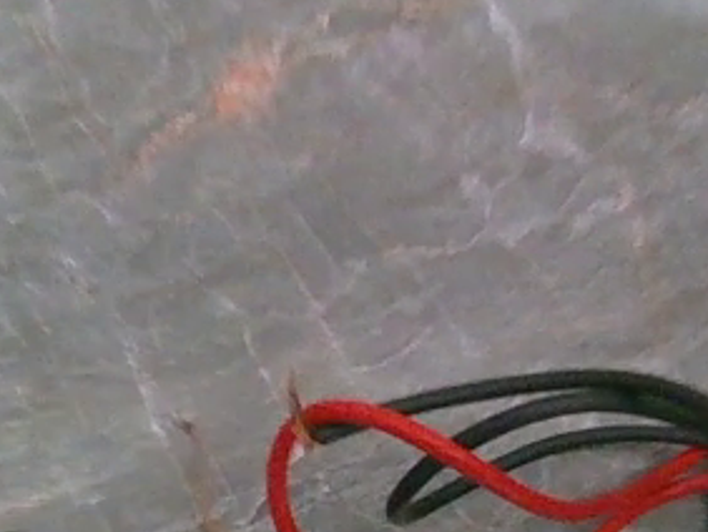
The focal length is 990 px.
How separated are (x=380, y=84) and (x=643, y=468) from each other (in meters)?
0.10

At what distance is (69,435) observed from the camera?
0.17m

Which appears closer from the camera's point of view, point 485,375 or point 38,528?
point 38,528

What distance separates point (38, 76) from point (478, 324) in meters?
0.10

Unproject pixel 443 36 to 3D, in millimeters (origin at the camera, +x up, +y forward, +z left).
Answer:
(51, 218, -20)

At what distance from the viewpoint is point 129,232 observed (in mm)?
190

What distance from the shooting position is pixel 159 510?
0.17m

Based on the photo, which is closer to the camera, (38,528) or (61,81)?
(38,528)

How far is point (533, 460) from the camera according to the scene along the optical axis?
0.19m

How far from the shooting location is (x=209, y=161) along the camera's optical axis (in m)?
0.20

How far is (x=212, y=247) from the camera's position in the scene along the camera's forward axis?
19.2cm

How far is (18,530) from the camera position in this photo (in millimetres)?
168

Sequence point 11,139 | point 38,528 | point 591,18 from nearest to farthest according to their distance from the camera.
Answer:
point 38,528
point 11,139
point 591,18

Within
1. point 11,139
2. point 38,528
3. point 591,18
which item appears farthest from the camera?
point 591,18

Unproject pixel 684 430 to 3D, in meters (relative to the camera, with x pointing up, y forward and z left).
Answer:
(-0.032, 0.192, -0.065)

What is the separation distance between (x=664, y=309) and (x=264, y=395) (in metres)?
0.09

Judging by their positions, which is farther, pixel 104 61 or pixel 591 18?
pixel 591 18

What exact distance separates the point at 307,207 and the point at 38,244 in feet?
0.17

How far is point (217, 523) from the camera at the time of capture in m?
0.17

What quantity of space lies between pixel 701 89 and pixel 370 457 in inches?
4.67

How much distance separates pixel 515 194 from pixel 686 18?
0.07m

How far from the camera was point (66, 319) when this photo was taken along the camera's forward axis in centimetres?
18.2

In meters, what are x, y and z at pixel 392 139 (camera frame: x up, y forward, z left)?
(0.027, 0.207, -0.008)
